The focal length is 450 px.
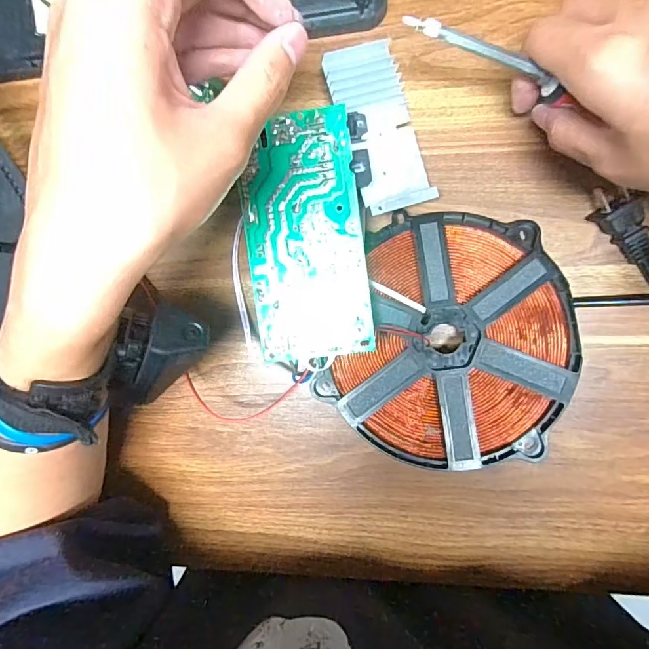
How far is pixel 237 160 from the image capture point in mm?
180

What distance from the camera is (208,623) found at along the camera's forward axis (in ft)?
0.906

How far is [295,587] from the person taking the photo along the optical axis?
326mm

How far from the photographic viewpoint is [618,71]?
18.8 centimetres

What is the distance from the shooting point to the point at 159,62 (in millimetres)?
151

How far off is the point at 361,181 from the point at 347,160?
1.5 cm

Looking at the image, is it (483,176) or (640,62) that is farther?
(483,176)

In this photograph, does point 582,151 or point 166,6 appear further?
point 582,151

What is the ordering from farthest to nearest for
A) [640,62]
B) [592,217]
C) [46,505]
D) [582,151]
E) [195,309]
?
[195,309] > [592,217] > [46,505] > [582,151] > [640,62]

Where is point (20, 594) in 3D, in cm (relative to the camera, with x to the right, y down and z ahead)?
(-15.3, 13.6, 22.5)

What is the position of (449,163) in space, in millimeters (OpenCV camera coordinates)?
(82, -106, 295)

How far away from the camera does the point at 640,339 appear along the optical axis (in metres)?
0.287

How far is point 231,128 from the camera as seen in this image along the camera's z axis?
0.172 m

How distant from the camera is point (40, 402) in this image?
20.0 centimetres

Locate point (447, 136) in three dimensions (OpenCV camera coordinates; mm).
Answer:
(81, -123, 294)

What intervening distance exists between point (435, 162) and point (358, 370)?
147mm

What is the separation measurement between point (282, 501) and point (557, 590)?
0.657ft

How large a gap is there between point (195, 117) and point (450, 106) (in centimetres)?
19.5

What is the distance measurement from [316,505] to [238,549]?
0.239ft

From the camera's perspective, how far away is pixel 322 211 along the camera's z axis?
26.6 cm

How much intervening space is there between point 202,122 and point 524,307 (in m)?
0.218

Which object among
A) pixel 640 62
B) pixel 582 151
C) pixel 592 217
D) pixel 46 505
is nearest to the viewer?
pixel 640 62

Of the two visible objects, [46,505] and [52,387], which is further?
[46,505]
